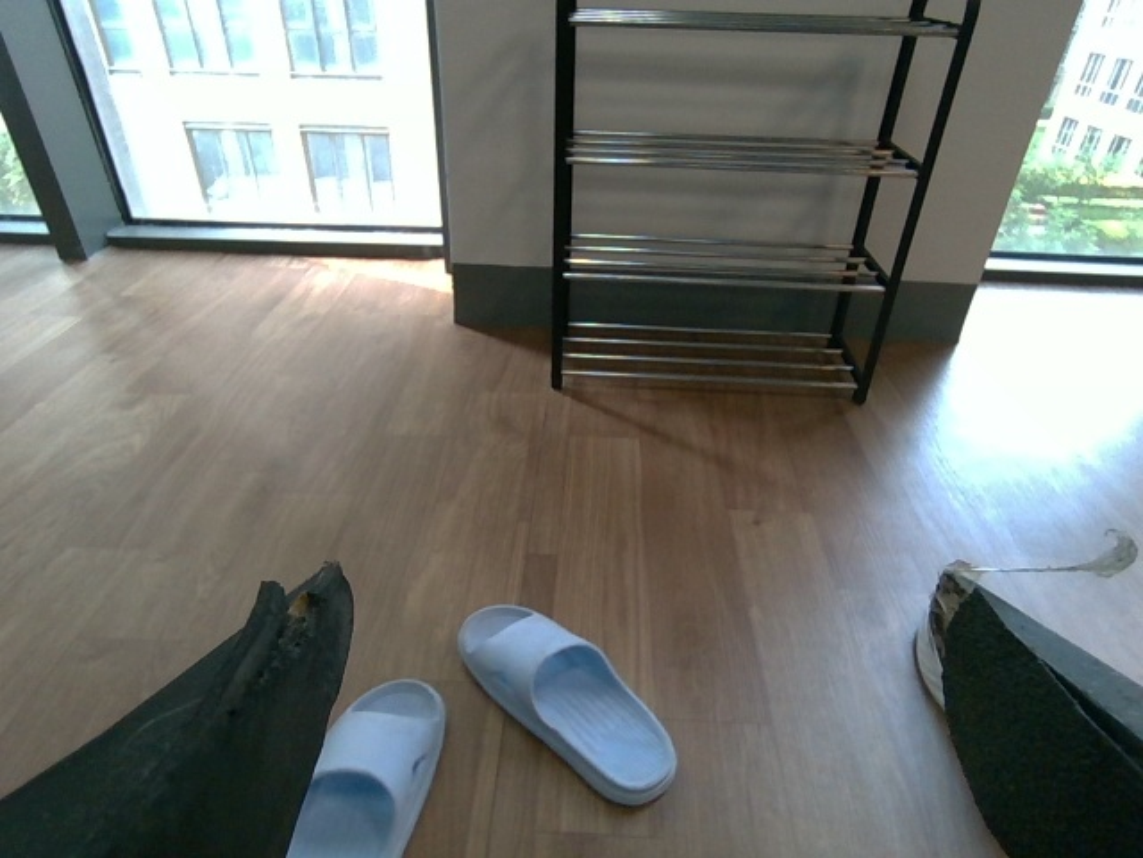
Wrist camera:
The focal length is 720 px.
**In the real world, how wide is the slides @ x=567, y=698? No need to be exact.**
91 mm

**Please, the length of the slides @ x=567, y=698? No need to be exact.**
244 mm

